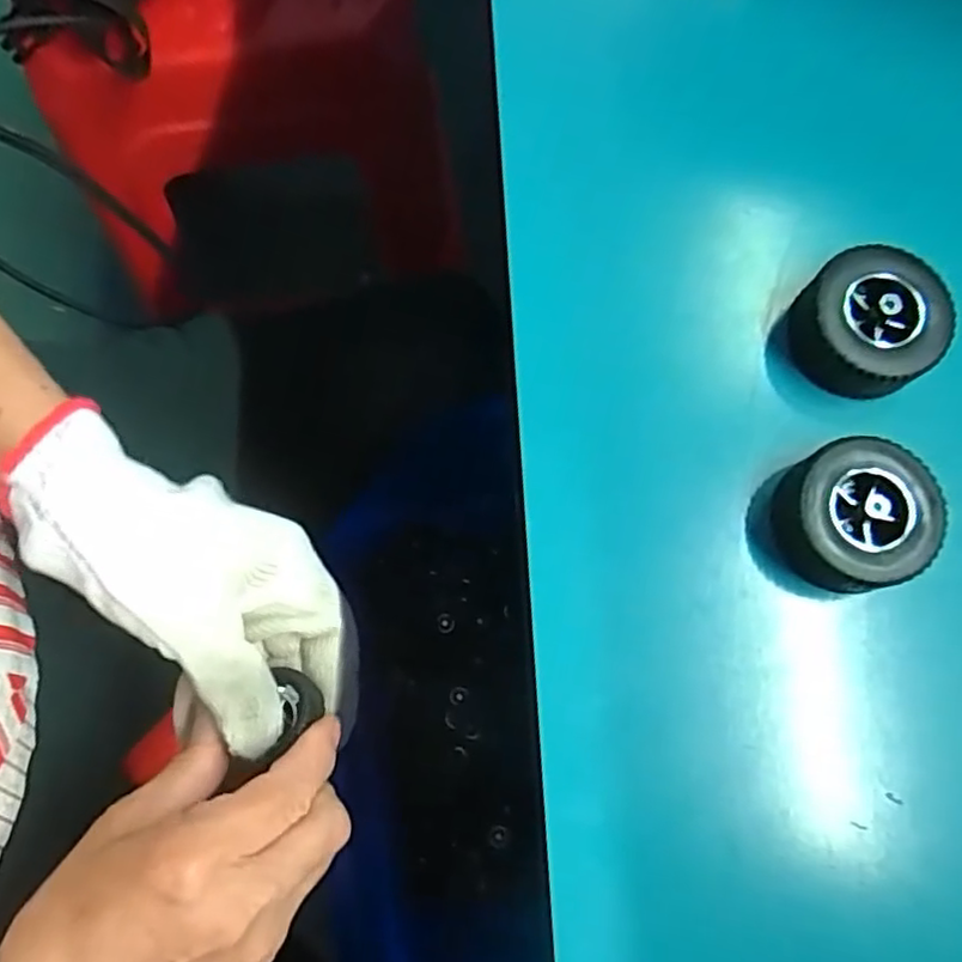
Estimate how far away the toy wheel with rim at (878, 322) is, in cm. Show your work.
Endpoints: (780, 323), (955, 323)
True size: about 4.8 cm
Size in the image = 955 - 780 = 175 px
Focal length: about 750 px
Depth = focal length * true size / size in the image = 750 * 4.8 / 175 = 20.6 cm
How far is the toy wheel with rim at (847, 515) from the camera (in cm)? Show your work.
Endpoints: (769, 515), (947, 515)
True size: about 4.6 cm
Size in the image = 947 - 769 = 178 px
Depth = focal length * true size / size in the image = 750 * 4.6 / 178 = 19.4 cm
